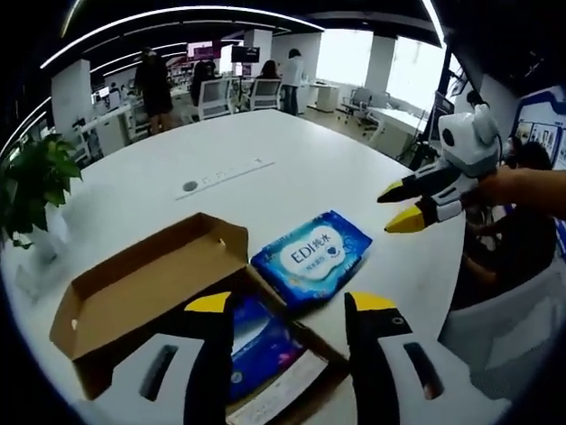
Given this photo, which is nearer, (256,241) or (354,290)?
(354,290)

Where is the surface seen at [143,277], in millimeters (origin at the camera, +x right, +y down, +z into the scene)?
(-217, 100, 223)

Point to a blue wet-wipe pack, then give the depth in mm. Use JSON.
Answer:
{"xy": [311, 260], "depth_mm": 271}

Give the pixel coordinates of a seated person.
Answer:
[528,221]

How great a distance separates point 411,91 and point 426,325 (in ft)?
16.418

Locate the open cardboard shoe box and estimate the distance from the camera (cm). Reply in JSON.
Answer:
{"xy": [154, 293], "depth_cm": 17.8}

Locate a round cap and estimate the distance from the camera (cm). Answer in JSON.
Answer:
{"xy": [190, 186], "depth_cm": 43.8}

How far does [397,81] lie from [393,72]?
0.870 feet

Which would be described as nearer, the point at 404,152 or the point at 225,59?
the point at 404,152

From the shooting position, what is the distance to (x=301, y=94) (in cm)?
357.7

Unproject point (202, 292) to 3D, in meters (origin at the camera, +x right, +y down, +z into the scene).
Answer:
(-0.082, 0.081, 0.168)

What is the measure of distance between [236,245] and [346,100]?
519.2 cm

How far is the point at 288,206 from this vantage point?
1.337 feet

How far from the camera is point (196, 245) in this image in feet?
0.939

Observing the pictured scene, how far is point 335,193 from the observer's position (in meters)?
0.454

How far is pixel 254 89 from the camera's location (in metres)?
2.267

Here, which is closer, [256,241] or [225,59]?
[256,241]

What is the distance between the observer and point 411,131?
1.550 m

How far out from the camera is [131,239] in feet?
0.980

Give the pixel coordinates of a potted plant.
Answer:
[32,185]

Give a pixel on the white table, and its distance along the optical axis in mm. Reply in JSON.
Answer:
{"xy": [293, 167], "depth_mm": 530}

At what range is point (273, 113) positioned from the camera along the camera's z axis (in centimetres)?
101.4

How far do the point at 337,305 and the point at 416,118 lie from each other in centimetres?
326.9
